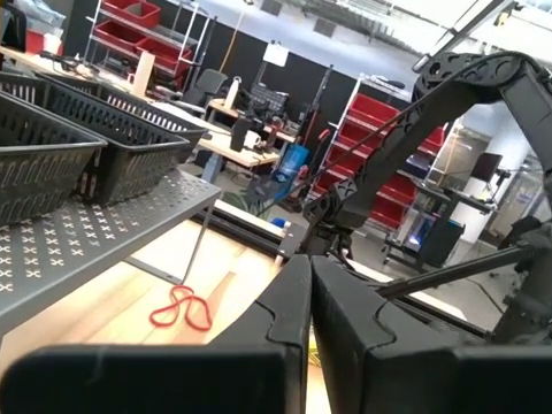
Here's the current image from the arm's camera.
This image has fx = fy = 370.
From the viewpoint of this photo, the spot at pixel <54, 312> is 34.6 cm away.
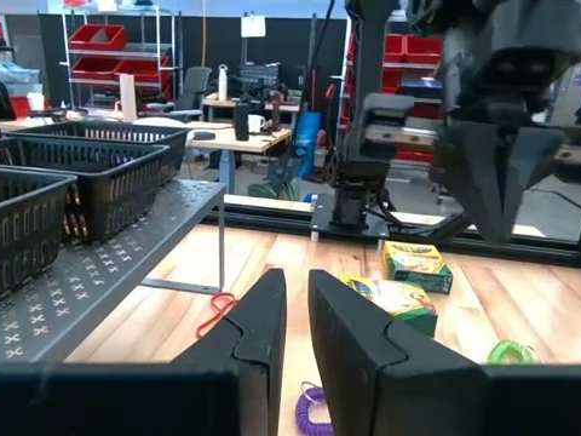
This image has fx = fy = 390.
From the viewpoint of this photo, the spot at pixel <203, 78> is 325.8 cm away.
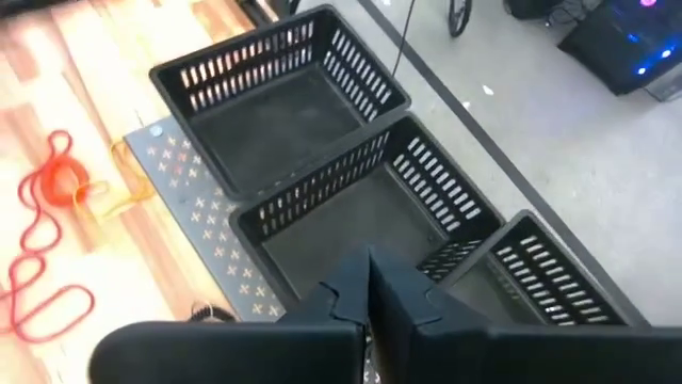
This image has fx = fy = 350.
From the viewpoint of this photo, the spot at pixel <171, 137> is 26.9 cm away.
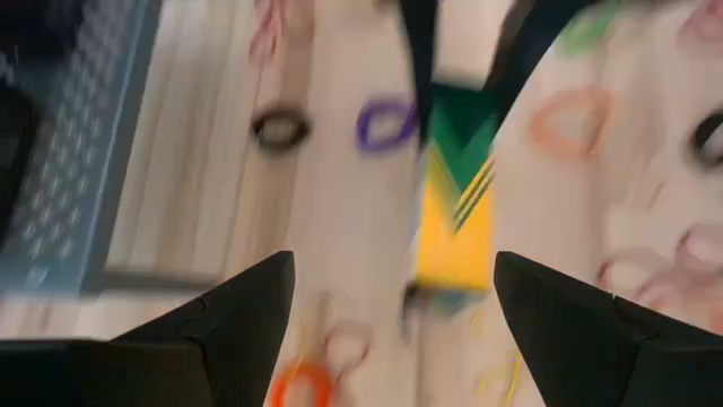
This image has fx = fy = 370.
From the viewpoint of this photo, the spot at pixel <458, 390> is 26.5 cm away.
